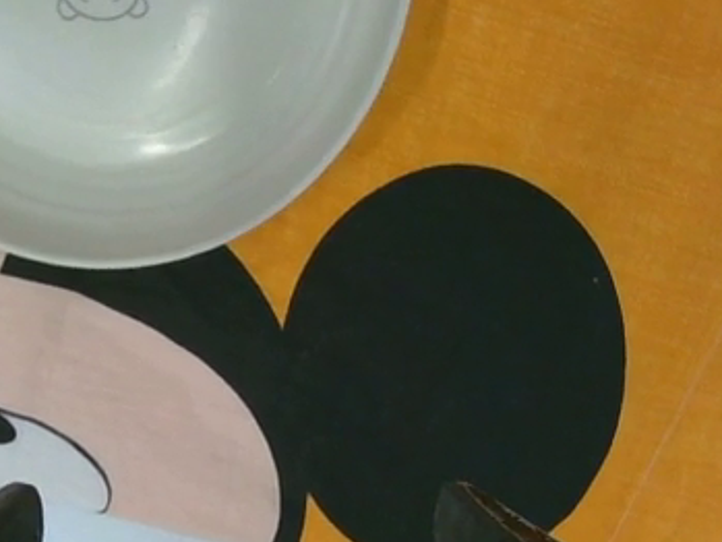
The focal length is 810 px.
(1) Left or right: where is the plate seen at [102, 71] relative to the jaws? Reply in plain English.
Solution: To reach the plate, the hand has to go left.
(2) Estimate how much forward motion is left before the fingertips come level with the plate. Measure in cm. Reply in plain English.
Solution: The remaining forward travel before the fingers are even with the plate is 17.5 cm.
